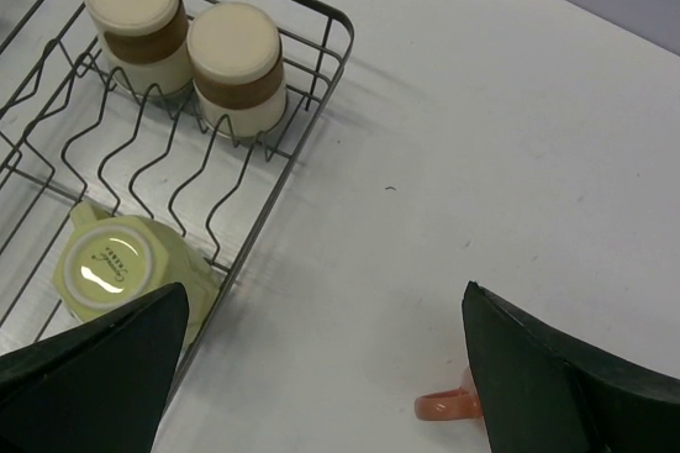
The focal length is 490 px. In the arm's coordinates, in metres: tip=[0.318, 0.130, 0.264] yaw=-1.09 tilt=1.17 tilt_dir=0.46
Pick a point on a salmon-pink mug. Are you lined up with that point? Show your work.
Salmon-pink mug: pixel (458, 404)
Spot straight below the gripper: (319, 348)
Offset right in the image ≈ 0.089 m
Offset up in the image ≈ -0.039 m
Image right, in the arm's axes = (cos(yaw), sin(yaw)) = (cos(-1.09), sin(-1.09)) = (0.462, -0.887)
Image up, in the arm's axes = (-sin(yaw), cos(yaw)) = (0.887, 0.462)
Move = offset right × image right + offset up × image up = 0.089 × (0.462, -0.887) + (-0.039) × (0.887, 0.462) = (0.007, -0.097) m
Target = tip + move = (0.318, 0.130) + (0.007, -0.097) = (0.325, 0.033) m
Length of the move = √(0.007² + (-0.097)²) = 0.097 m
Lined up (within 0.02 m)? 0.097 ≥ 0.02, so no
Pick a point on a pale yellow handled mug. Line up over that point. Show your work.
Pale yellow handled mug: pixel (115, 259)
Spot straight below the gripper: (319, 348)
Offset right in the image ≈ -0.115 m
Offset up in the image ≈ 0.037 m
Image right, in the arm's axes = (cos(yaw), sin(yaw)) = (cos(-1.09), sin(-1.09)) = (0.462, -0.887)
Image up, in the arm's axes = (-sin(yaw), cos(yaw)) = (0.887, 0.462)
Move = offset right × image right + offset up × image up = -0.115 × (0.462, -0.887) + 0.037 × (0.887, 0.462) = (-0.020, 0.119) m
Target = tip + move = (0.318, 0.130) + (-0.020, 0.119) = (0.298, 0.249) m
Length of the move = √((-0.020)² + 0.119²) = 0.121 m
Lined up to begin with (within 0.02 m)? 0.121 ≥ 0.02, so no
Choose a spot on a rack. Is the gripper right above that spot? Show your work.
Rack: pixel (189, 183)
Spot straight below the gripper: (319, 348)
Offset right in the image ≈ -0.117 m
Offset up in the image ≈ 0.139 m
Image right, in the arm's axes = (cos(yaw), sin(yaw)) = (cos(-1.09), sin(-1.09)) = (0.462, -0.887)
Image up, in the arm's axes = (-sin(yaw), cos(yaw)) = (0.887, 0.462)
Move = offset right × image right + offset up × image up = -0.117 × (0.462, -0.887) + 0.139 × (0.887, 0.462) = (0.069, 0.168) m
Target = tip + move = (0.318, 0.130) + (0.069, 0.168) = (0.387, 0.298) m
Length of the move = √(0.069² + 0.168²) = 0.182 m
Lined up (within 0.02 m)? 0.182 ≥ 0.02, so no
